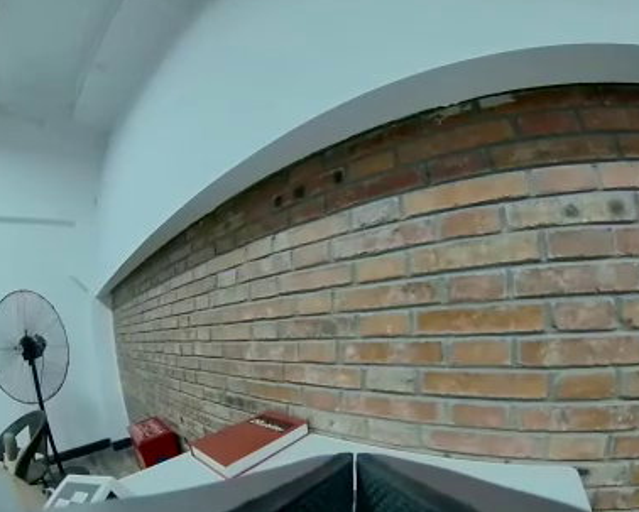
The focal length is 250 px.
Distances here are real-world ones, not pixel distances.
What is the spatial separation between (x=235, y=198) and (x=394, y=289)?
608 mm

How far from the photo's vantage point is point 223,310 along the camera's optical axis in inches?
31.93

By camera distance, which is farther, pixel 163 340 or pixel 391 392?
pixel 163 340

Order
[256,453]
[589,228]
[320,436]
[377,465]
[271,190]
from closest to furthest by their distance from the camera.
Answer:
[377,465] < [589,228] < [256,453] < [320,436] < [271,190]

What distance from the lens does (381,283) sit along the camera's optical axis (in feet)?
1.617

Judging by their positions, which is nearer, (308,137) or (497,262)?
(497,262)

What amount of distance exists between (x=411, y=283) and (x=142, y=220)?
112.4cm

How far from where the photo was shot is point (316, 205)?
2.046ft

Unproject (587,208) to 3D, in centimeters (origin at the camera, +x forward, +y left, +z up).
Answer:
(28.6, -41.4, 10.6)

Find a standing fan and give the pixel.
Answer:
(29,350)

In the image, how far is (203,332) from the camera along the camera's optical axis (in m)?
0.882

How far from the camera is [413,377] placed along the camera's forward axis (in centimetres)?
41.6

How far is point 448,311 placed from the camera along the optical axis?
40.0 centimetres

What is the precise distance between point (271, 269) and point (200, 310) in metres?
0.412

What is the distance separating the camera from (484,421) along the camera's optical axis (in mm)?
319

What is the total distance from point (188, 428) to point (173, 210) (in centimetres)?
92.3

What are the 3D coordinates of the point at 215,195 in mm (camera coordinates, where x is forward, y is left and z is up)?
(743, 298, 180)

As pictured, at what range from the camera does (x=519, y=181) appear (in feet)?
1.186
